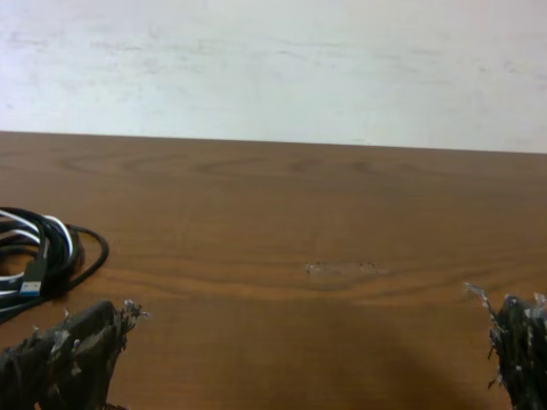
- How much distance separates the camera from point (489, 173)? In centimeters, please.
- Close to 53 centimeters.
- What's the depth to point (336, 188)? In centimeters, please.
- Close to 49 centimeters.
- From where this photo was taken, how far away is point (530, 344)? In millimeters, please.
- Point (530, 344) sits about 76 millimeters away.
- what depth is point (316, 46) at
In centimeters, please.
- Its depth is about 54 centimeters.
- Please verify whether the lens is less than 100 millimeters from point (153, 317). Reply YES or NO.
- NO
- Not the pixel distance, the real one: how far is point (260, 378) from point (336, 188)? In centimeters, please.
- Roughly 29 centimeters.
